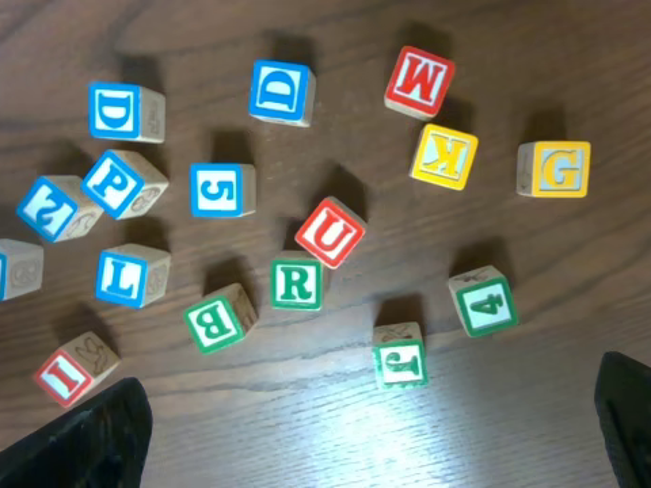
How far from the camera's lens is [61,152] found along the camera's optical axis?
11.73 inches

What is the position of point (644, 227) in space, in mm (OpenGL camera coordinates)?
(198, 10, -256)

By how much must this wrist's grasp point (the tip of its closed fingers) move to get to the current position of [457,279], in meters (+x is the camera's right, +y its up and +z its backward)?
(0.075, 0.012, -0.172)

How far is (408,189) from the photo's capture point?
0.272 m

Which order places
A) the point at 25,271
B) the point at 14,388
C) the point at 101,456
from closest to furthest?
the point at 101,456, the point at 25,271, the point at 14,388

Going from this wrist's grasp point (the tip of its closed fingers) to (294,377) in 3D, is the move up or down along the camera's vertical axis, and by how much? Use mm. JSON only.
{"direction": "down", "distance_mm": 56}

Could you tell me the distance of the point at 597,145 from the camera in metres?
0.253

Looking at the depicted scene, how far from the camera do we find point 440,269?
27.7 centimetres

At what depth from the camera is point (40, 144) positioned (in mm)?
299

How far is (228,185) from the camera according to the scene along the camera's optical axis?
0.837ft

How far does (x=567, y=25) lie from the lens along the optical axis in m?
0.245

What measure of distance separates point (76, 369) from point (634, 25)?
0.396m

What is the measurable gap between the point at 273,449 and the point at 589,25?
339 millimetres

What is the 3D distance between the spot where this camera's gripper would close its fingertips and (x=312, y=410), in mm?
224

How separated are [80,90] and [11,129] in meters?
0.055

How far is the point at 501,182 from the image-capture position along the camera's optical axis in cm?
26.4

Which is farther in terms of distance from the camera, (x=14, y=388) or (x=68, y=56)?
(x=14, y=388)

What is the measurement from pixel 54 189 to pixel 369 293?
0.653 feet

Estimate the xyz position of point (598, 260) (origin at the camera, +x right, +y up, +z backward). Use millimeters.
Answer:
(172, -11, -263)

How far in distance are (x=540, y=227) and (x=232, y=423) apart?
0.805 ft

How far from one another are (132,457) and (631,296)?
289 mm

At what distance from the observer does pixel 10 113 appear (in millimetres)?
299

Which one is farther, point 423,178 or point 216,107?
point 216,107

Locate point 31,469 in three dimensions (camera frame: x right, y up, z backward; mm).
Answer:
(-43, -33, -67)

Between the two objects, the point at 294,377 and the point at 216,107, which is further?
the point at 294,377

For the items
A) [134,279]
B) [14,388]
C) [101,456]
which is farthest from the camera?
[14,388]

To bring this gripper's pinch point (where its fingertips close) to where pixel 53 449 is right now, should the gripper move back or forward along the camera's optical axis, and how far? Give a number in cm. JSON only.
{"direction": "back", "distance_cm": 2.3}
